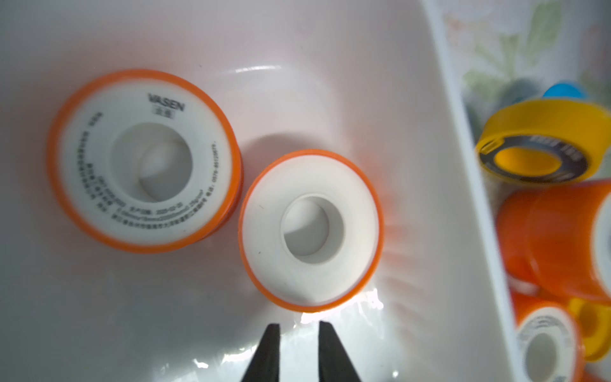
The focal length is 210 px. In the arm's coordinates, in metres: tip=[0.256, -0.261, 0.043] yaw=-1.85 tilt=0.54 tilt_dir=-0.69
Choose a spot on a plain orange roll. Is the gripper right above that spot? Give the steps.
Plain orange roll: pixel (550, 344)
Going straight down, the gripper lands at: (297, 322)
Offset right in the image ≈ 0.182 m
Offset up in the image ≈ -0.040 m
Image right, in the arm's axes = (cos(yaw), sin(yaw)) = (cos(-1.85), sin(-1.85)) = (-0.276, -0.961)
Image up, in the arm's axes = (-sin(yaw), cos(yaw)) = (0.961, -0.276)
Move = offset right * image right + offset up * image up = 0.182 * (-0.276, -0.961) + (-0.040) * (0.961, -0.276) = (-0.089, -0.164) m
Target = tip + move = (0.256, -0.261) + (-0.089, -0.164) = (0.167, -0.425) m
Length of the move = sqrt((-0.089)^2 + (-0.164)^2) = 0.187 m
Lined up (within 0.02 m)? 0.187 >= 0.02, so no
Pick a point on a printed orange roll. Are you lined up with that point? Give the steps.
Printed orange roll: pixel (145, 159)
Going straight down, the gripper lands at: (297, 322)
Offset right in the image ≈ -0.070 m
Offset up in the image ≈ 0.070 m
Image right, in the arm's axes = (cos(yaw), sin(yaw)) = (cos(-1.85), sin(-1.85)) = (-0.276, -0.961)
Image up, in the arm's axes = (-sin(yaw), cos(yaw)) = (0.961, -0.276)
Move = offset right * image right + offset up * image up = -0.070 * (-0.276, -0.961) + 0.070 * (0.961, -0.276) = (0.087, 0.048) m
Target = tip + move = (0.256, -0.261) + (0.087, 0.048) = (0.343, -0.213) m
Length of the move = sqrt(0.087^2 + 0.048^2) = 0.099 m
Lined up (within 0.02 m)? 0.099 >= 0.02, so no
